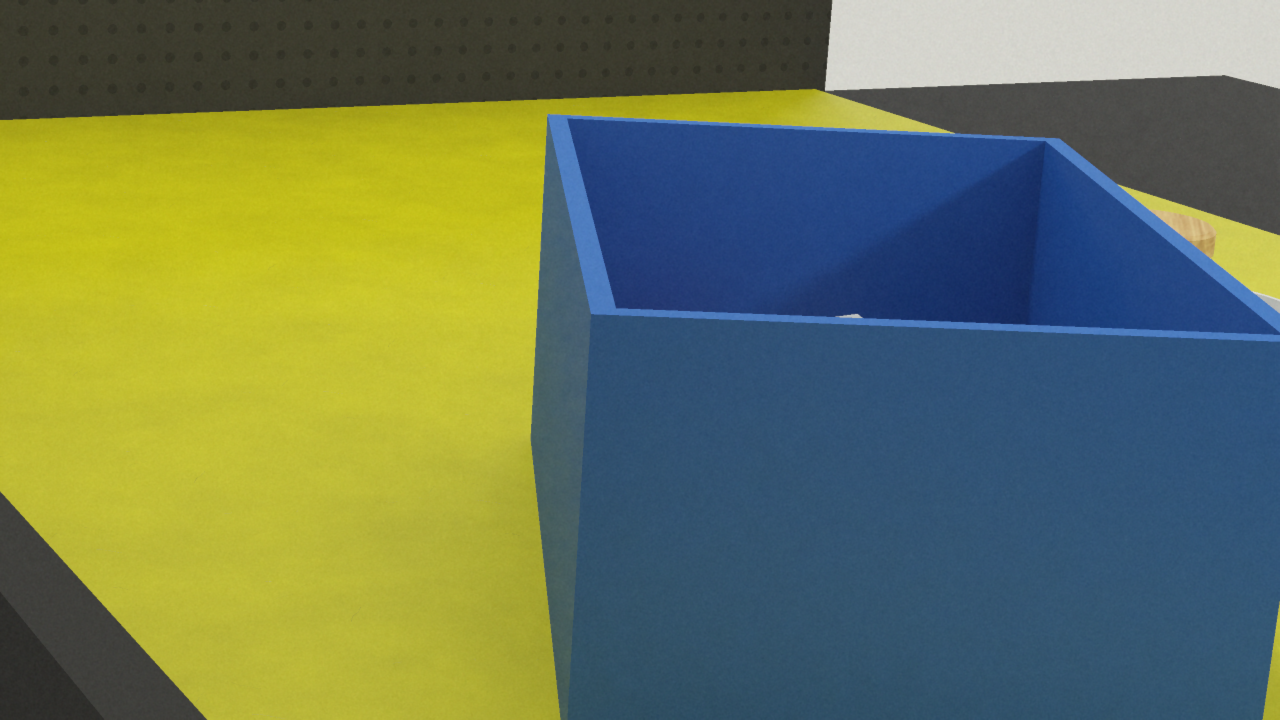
Prompt: Does the gap between the lens and the spot at (1191, 475) exceed 1.7 feet?
Response: yes

Prompt: Does the gap between the lens and the spot at (1119, 268) exceed 6 feet?
Response: no

Prompt: Does the gap between the lens and the spot at (274, 278) exceed 2 feet?
Response: yes

Prompt: Does the gap between the lens and the spot at (721, 216) exceed 3 feet?
Response: yes

Prompt: Does the gap between the lens and the spot at (410, 327) exceed 2 feet?
Response: yes

